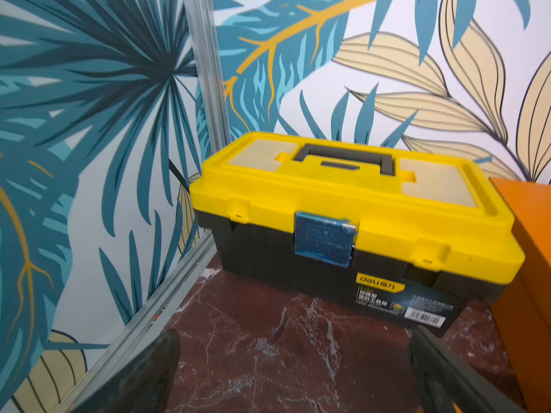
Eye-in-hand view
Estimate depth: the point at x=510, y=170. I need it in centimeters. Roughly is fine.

38 centimeters

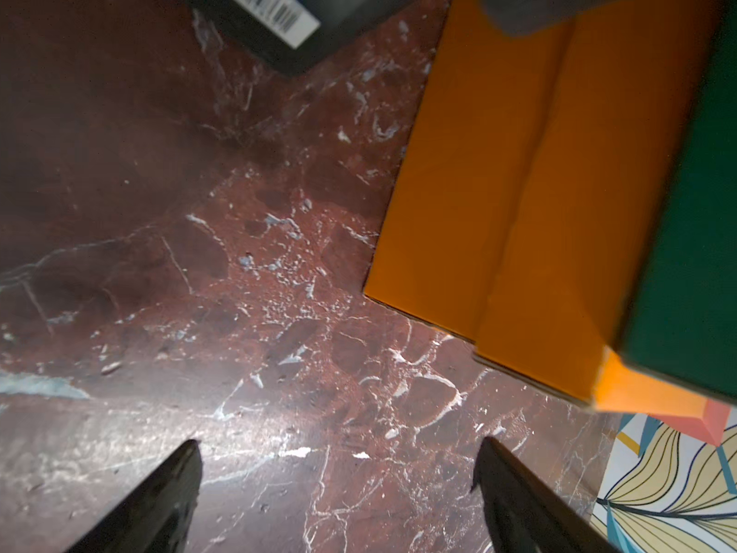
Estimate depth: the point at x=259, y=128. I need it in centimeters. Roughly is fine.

13 centimeters

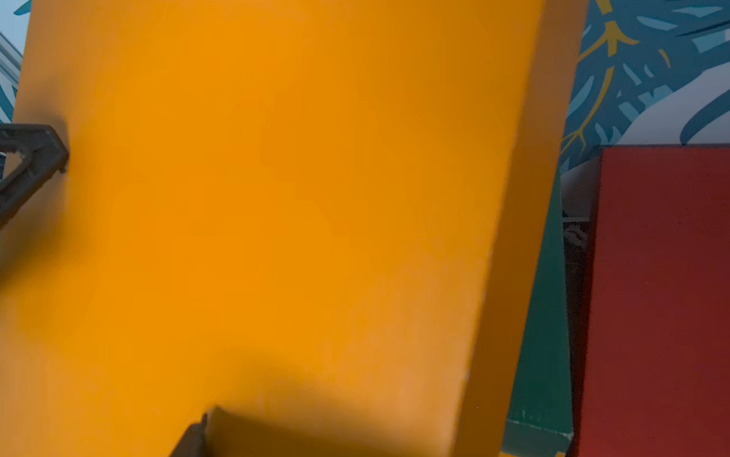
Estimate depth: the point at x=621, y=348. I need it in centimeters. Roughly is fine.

38 centimeters

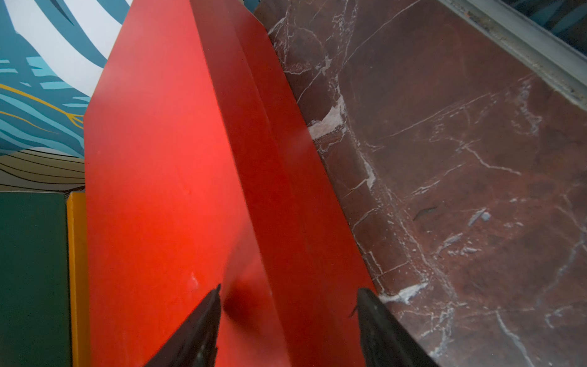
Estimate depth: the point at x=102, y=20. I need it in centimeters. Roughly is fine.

24 centimeters

